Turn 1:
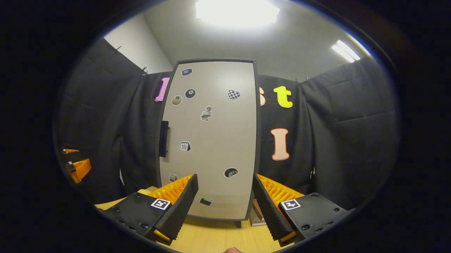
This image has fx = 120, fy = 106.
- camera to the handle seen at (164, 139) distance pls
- ~36.4 centimetres
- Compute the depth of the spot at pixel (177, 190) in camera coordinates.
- ~9.7 centimetres
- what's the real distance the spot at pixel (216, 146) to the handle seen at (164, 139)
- ~19.5 centimetres
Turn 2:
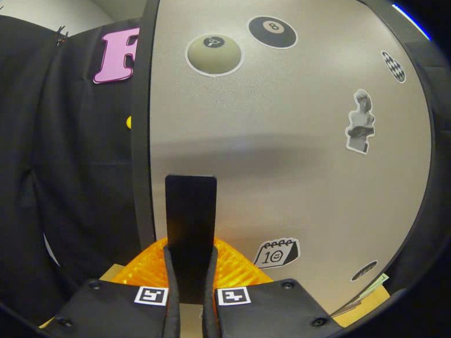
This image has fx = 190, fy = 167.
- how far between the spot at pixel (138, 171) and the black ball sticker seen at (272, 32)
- ~18.5 centimetres
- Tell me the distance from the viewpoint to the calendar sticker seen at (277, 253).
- ~16.0 centimetres
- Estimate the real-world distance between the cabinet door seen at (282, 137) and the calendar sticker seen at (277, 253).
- ~12.2 centimetres
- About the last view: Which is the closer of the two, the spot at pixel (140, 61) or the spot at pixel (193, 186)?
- The spot at pixel (193, 186)
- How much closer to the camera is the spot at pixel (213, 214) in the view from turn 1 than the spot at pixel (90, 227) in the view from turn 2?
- 21.3 centimetres
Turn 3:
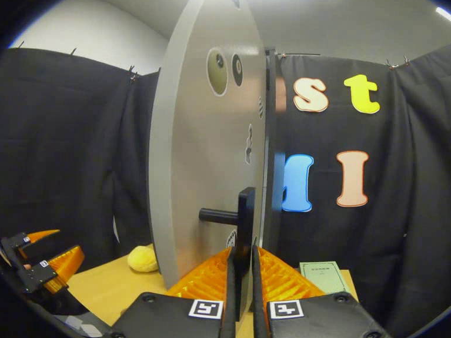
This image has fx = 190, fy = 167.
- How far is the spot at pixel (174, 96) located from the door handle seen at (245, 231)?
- ~10.0 centimetres
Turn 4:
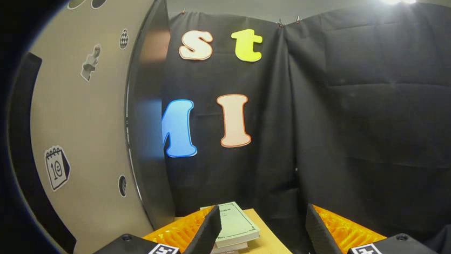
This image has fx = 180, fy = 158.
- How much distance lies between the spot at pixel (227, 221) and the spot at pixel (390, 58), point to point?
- ~98.7 centimetres
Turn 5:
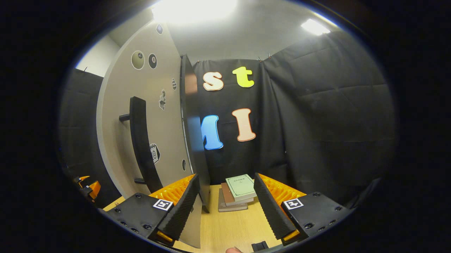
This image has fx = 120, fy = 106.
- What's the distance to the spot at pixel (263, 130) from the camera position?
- ~93.1 centimetres
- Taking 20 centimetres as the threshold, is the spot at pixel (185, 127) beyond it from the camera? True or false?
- True
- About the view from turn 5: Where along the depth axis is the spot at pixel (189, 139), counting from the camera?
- ~39.3 centimetres
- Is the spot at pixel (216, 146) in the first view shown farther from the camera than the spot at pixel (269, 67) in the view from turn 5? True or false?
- False
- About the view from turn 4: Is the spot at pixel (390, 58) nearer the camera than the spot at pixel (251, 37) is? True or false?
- True
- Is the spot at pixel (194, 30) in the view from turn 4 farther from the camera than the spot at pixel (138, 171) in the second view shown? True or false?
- True
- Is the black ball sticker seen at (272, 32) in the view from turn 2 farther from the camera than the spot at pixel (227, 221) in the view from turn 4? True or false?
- False
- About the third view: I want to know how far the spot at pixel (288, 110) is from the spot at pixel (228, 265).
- ~90.2 centimetres
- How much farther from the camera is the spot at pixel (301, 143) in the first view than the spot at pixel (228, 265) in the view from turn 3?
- 68.4 centimetres
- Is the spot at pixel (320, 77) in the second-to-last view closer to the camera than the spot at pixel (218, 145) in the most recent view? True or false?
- True
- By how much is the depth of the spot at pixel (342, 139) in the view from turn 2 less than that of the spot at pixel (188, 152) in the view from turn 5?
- 25.9 centimetres
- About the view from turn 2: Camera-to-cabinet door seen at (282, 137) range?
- ~13.8 centimetres
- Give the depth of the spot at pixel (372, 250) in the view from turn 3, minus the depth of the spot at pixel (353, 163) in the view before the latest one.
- 11.1 centimetres
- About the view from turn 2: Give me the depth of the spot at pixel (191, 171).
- ~14.4 centimetres
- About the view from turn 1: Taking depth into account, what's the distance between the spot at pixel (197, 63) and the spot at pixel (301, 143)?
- ~98.0 centimetres
